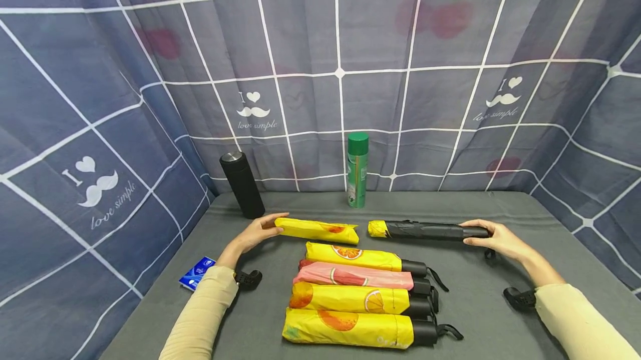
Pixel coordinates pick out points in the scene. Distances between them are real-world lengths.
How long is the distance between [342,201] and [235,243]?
34.7cm

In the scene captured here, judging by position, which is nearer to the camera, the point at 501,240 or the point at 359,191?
the point at 501,240

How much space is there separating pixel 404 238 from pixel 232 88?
0.59 metres

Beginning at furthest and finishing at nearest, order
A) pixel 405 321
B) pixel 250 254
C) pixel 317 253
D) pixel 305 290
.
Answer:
pixel 250 254 > pixel 317 253 > pixel 305 290 > pixel 405 321

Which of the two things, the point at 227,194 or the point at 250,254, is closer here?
the point at 250,254

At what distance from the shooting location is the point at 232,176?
23.44 inches

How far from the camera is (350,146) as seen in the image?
573 mm

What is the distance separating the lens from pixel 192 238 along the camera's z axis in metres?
0.64

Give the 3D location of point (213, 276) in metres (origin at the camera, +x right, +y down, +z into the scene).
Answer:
(-0.209, 0.204, 0.439)

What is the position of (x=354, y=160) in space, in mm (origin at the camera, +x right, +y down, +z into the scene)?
(78, -55, 586)

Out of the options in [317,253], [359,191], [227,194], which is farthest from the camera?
[227,194]

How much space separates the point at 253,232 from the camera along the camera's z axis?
0.53 metres

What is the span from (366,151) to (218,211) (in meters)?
0.50

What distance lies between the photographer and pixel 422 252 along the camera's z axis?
553 mm

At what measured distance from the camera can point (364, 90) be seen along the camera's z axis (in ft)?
1.83

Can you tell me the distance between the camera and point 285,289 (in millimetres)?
506

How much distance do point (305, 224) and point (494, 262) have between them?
0.44 m

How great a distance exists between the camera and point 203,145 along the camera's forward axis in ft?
2.31

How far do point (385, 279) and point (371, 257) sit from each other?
59mm

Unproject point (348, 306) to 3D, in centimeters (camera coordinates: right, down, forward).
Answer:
(4.7, 26.0, 42.6)

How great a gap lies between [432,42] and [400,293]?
564 mm

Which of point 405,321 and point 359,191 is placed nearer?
point 405,321

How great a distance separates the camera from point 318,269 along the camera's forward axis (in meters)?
0.49
